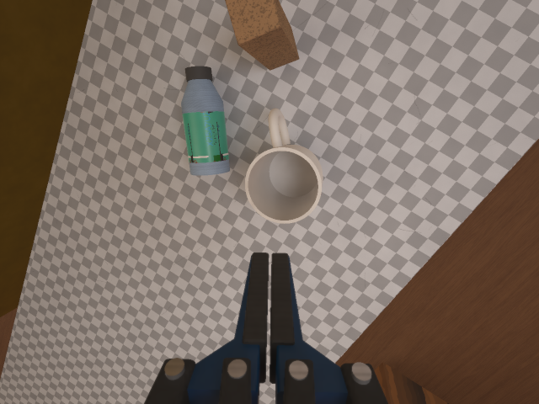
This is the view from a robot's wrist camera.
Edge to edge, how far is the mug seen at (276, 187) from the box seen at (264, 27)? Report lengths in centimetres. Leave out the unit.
4.7
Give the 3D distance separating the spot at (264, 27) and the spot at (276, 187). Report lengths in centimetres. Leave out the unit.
18.5
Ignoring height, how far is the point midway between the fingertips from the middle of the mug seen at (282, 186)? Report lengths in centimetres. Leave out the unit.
2.5
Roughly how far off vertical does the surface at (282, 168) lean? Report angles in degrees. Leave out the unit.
90
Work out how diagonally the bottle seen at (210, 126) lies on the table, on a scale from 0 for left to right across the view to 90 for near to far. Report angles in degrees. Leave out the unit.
86
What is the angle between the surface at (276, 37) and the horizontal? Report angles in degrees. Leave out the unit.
90
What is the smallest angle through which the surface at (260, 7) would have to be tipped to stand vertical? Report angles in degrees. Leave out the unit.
90
